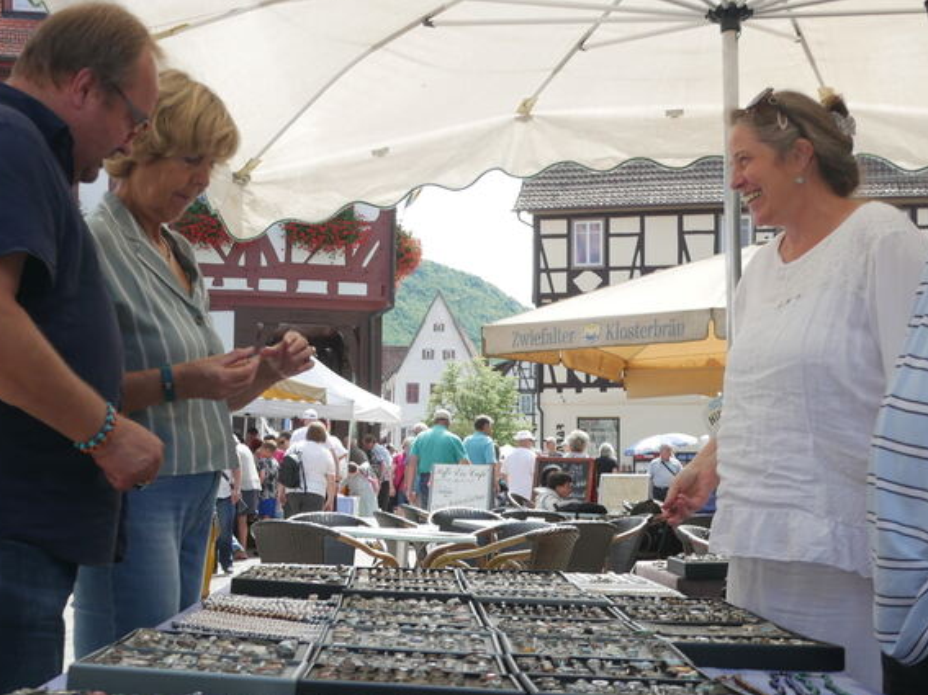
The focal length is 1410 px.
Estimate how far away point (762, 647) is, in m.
2.18
